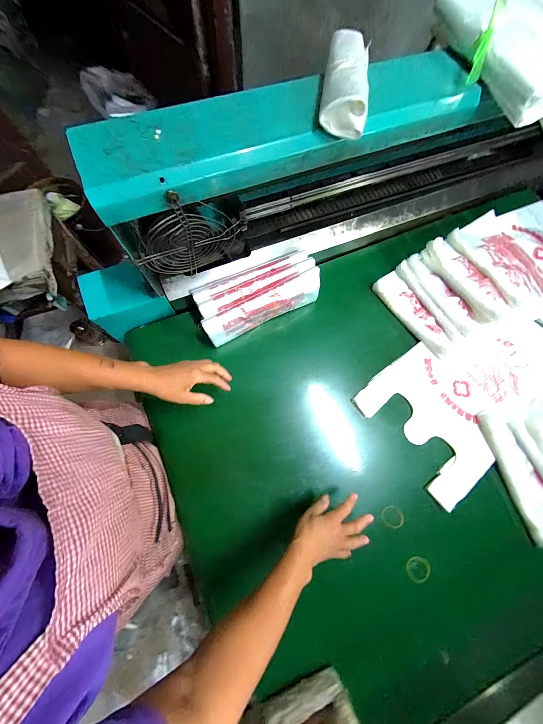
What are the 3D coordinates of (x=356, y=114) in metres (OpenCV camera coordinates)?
(0.120, -0.346, 0.343)

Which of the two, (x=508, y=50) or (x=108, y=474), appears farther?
(x=508, y=50)

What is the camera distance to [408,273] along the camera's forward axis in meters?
0.66

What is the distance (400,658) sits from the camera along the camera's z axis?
0.53 metres

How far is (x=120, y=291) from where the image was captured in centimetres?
55.6

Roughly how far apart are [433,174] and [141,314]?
2.587 feet

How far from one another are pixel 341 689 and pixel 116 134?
0.93 metres

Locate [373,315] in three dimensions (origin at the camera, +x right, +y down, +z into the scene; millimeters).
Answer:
(272, -125, 657)

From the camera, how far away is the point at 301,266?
1.927ft

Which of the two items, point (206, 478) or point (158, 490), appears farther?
point (206, 478)

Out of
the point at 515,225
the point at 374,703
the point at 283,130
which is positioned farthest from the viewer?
the point at 515,225

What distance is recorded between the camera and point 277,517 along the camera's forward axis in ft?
1.66

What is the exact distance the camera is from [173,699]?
0.23m

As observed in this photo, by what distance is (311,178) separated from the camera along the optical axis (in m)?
0.45

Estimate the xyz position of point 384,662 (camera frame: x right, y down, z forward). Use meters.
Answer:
(0.242, 0.645, 0.525)

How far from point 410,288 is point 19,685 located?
2.730 feet

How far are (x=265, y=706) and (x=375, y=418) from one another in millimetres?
536

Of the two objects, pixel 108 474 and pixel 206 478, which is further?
pixel 206 478

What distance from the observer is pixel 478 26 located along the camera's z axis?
39.8 centimetres

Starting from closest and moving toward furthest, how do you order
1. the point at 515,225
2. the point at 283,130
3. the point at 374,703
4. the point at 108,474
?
the point at 108,474, the point at 283,130, the point at 374,703, the point at 515,225

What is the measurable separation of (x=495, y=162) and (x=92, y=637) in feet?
3.94

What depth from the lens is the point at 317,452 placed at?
54.8 centimetres

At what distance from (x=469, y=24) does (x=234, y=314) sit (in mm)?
618
